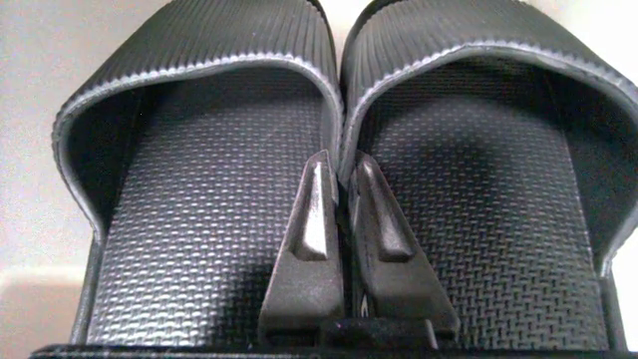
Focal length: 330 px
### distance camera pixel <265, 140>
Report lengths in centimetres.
13.4

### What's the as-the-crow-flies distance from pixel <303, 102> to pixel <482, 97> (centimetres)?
7.7

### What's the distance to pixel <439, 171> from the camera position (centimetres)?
12.6

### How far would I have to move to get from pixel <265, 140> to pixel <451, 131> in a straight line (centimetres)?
7.7

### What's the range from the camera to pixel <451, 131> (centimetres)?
13.5

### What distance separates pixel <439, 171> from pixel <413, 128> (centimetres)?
2.1

